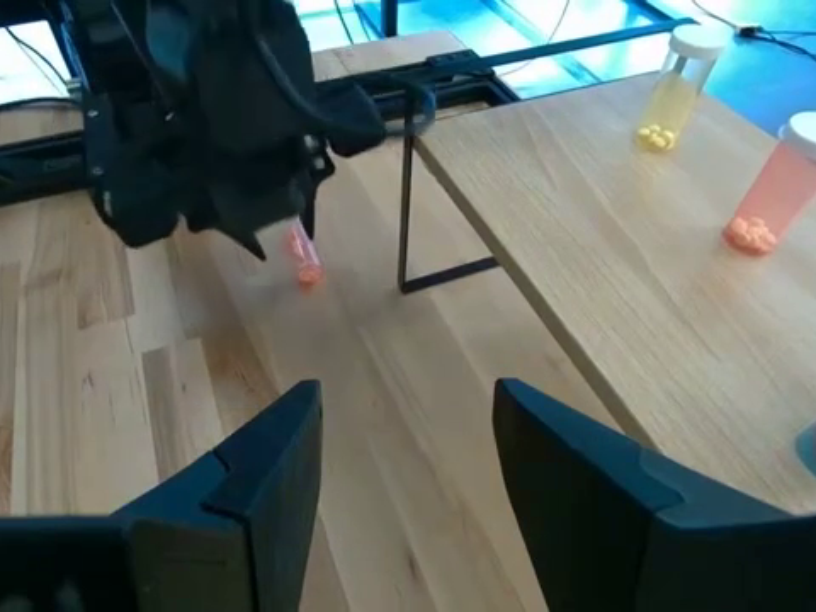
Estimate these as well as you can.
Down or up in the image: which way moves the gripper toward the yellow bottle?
up
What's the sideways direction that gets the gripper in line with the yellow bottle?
right
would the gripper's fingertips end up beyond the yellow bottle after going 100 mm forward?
No.
